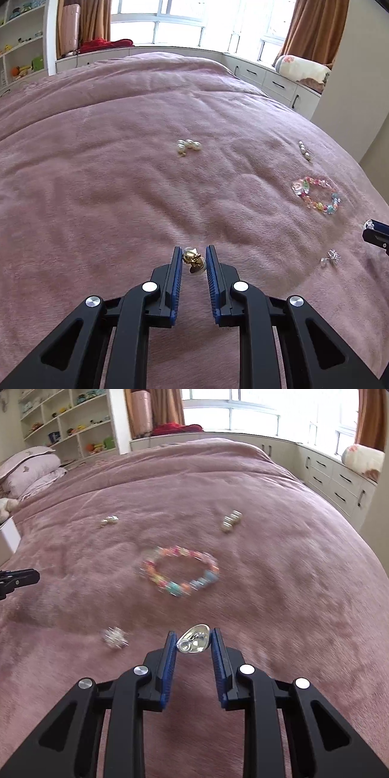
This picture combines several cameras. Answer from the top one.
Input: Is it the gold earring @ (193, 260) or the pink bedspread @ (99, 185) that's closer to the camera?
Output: the gold earring
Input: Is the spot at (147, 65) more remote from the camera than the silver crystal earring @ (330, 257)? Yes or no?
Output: yes
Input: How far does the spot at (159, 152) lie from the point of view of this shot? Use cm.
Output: 23 cm
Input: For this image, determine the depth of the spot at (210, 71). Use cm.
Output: 59 cm
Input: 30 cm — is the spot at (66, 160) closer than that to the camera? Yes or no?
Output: yes
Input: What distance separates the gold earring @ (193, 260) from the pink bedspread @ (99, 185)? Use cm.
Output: 13 cm
